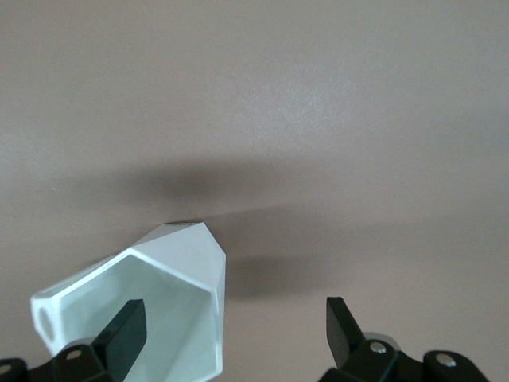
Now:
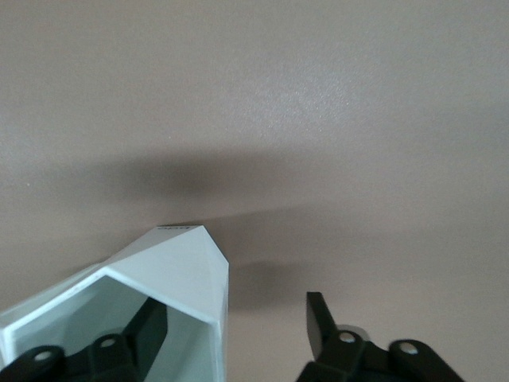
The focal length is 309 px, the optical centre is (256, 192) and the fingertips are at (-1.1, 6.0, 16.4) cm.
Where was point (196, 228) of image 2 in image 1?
[198, 224]
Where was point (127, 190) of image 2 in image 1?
[138, 193]
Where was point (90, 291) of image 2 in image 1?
[117, 268]
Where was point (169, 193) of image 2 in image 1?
[174, 195]
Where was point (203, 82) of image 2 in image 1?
[203, 100]
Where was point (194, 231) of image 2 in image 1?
[196, 226]
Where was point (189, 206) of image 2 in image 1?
[191, 206]
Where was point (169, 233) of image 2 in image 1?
[175, 228]
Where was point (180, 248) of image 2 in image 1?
[185, 239]
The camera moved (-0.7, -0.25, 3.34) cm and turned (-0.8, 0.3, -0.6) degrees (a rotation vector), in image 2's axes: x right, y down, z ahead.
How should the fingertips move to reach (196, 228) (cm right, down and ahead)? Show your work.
Same point in image 1: (198, 224)
Lens distortion: small
With the camera's turn undone = (198, 224) rotated by (0.8, -0.3, 0.6) degrees = (196, 219)
Disparity in y = 219 - 228 = -9 px, too small to triangulate
Depth: about 19.1 cm
Right of the camera = (x - centre x) * depth / focal length = (196 - 256) * 19.1 / 309 = -3.7 cm
Down from the camera = (y - centre y) * depth / focal length = (228 - 192) * 19.1 / 309 = 2.2 cm
From the fingertips = (right, down, depth) - fingertips = (-3.7, 2.2, 19.1) - (-1.1, 6.0, 16.4) = (-2.6, -3.8, 2.7) cm
Between the fingers? no
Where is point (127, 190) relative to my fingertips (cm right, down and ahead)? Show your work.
Same point in image 1: (138, 193)
Lens distortion: small
With the camera's turn undone = (138, 193) rotated by (0.8, -0.3, 0.6) degrees = (136, 187)
Disparity in x = 136 - 127 = 9 px, too small to triangulate
Depth: about 20.0 cm
Right of the camera = (x - centre x) * depth / focal length = (127 - 256) * 20.0 / 309 = -8.3 cm
Down from the camera = (y - centre y) * depth / focal length = (190 - 192) * 20.0 / 309 = -0.1 cm
From the fingertips = (right, down, depth) - fingertips = (-8.3, -0.1, 20.0) - (-1.1, 6.0, 16.4) = (-7.2, -6.1, 3.6) cm
Between the fingers? no
